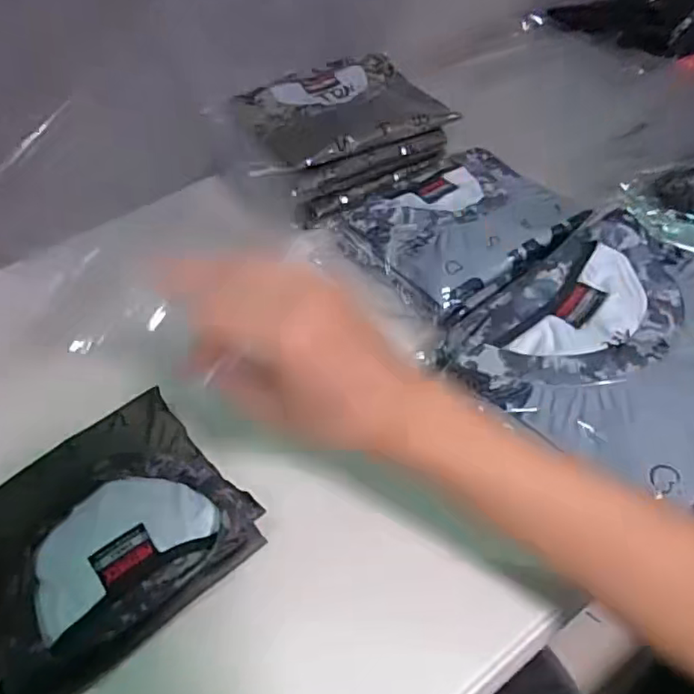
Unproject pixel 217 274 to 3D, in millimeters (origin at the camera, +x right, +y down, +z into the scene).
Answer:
(-65, -37, 298)

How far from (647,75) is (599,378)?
21.44 inches

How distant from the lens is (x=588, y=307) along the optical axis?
0.461m

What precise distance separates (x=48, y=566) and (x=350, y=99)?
0.528 metres

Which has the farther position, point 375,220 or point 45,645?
point 375,220

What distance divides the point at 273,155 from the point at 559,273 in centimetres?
30.3

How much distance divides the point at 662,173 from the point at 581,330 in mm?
203

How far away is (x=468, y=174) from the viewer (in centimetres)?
63.1

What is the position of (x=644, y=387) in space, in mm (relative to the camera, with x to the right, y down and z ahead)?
(205, 28, 407)

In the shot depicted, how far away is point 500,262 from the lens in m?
0.541

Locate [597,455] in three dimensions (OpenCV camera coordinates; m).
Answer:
(0.169, 0.073, 0.397)

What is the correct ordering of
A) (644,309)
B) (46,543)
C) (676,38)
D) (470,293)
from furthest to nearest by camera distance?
(676,38) → (470,293) → (644,309) → (46,543)

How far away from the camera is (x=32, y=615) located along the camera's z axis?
0.370 meters

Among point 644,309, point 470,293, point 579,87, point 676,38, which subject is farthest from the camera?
point 676,38

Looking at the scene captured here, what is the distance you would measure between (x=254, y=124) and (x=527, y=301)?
36.4cm

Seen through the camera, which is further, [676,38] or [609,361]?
[676,38]

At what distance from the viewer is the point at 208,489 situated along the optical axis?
41.8 centimetres

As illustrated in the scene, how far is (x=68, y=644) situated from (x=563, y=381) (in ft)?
1.203

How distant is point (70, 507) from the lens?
0.416m

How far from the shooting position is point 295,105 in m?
0.650

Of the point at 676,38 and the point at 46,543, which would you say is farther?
the point at 676,38

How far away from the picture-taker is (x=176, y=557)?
391mm

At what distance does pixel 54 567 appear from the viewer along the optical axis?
1.274 feet
